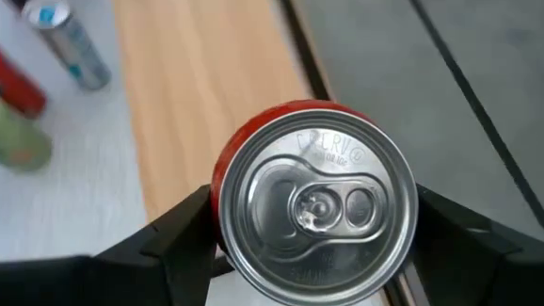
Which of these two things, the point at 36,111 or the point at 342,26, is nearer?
the point at 36,111

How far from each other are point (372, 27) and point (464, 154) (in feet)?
2.886

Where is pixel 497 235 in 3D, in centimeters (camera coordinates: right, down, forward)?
(5.0, 1.8, 6.5)

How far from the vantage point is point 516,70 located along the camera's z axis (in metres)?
1.755

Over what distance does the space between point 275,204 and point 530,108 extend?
216.1 centimetres

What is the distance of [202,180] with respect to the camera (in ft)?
1.035

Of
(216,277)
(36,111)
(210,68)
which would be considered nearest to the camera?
(210,68)

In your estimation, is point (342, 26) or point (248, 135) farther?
point (342, 26)

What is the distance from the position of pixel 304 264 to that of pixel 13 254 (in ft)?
1.548

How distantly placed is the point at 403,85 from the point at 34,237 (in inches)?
65.74

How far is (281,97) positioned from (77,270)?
33.3 centimetres

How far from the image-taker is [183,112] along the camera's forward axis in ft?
1.120

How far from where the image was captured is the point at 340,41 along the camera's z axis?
169.6 cm

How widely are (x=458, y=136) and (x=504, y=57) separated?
27.19 inches

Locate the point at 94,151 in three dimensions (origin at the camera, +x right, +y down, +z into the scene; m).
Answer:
(-0.265, -0.003, 0.462)

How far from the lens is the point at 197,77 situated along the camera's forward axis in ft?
1.181

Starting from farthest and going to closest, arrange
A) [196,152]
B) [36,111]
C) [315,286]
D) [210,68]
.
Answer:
[36,111] → [210,68] → [196,152] → [315,286]

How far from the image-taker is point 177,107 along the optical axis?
1.123 feet

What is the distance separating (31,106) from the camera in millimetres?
452

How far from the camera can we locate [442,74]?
1.694 meters

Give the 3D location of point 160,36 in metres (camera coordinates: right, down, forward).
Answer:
(-0.136, -0.143, 0.375)

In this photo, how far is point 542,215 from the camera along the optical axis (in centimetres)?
142.5

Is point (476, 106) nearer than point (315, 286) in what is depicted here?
No
